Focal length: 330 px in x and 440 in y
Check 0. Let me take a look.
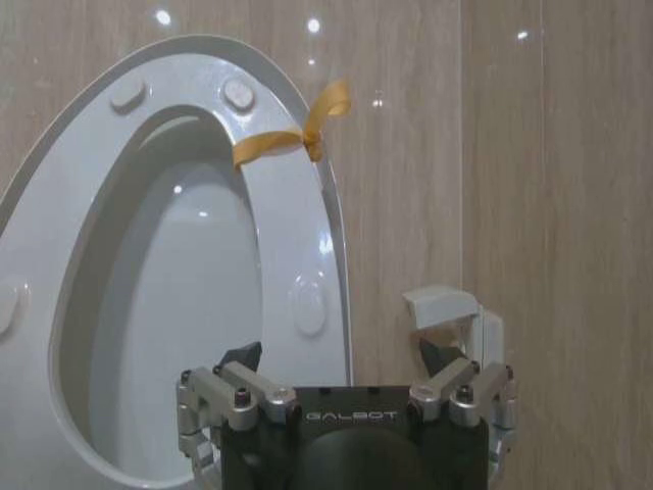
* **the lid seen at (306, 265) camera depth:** 340 millimeters
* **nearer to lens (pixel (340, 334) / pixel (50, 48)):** pixel (340, 334)
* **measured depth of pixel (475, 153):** 667 millimeters
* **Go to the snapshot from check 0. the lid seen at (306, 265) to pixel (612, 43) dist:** 378 millimeters
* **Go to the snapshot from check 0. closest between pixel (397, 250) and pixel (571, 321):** pixel (571, 321)
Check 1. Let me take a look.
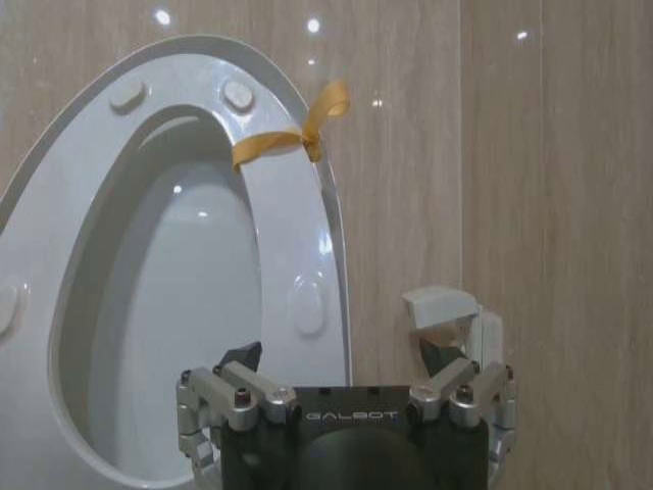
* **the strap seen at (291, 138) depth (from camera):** 377 millimeters
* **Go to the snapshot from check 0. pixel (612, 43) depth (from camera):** 364 millimeters
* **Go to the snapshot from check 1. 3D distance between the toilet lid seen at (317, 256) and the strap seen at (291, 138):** 110 millimeters
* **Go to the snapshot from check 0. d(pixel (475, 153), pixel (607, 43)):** 298 millimeters
